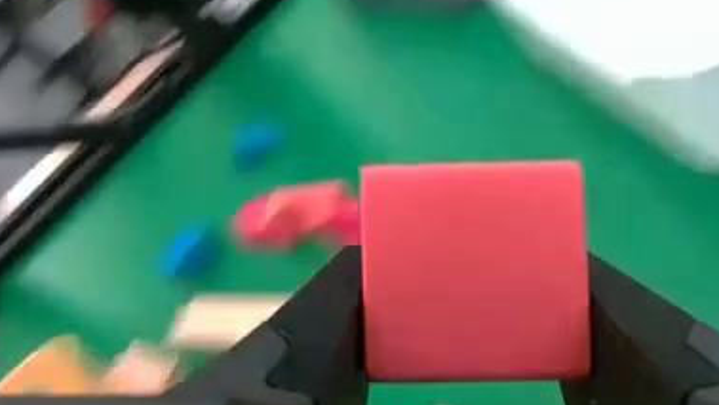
Question: The red cube at pixel (472, 270) is how far from the camera? Reply in plain English.
Answer: It's 86 mm away.

Question: Let me know the depth of the spot at (508, 280). Reply in plain English.
Answer: Estimated at 85 mm.

Question: Which would the camera see as farther away: the spot at (358, 90) or the spot at (484, 134)? Reply in plain English.
Answer: I'd go with the spot at (358, 90).

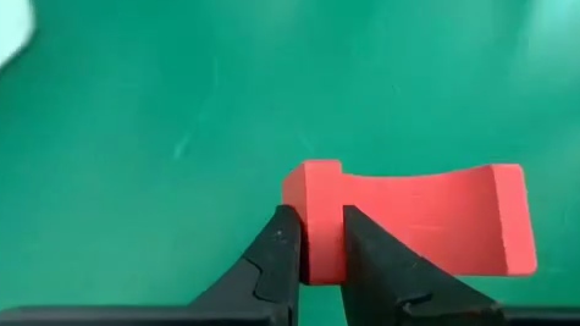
Question: The red arch at pixel (320, 188) is how far from the camera? Reply in plain English.
Answer: It's 102 mm away.

Question: Let me know the depth of the spot at (498, 128). Reply in plain English.
Answer: Estimated at 231 mm.

Question: Which would the camera see as farther away: the spot at (440, 48) or the spot at (423, 228)? Reply in plain English.
Answer: I'd go with the spot at (440, 48).

